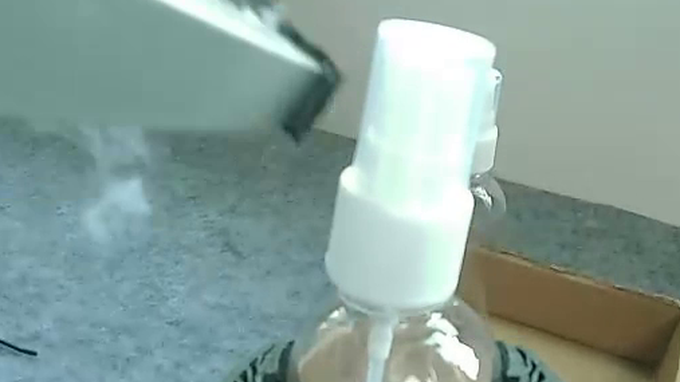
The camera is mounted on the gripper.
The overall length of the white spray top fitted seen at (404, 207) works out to 4.2 centimetres.
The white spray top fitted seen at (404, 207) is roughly 1.7 centimetres across.
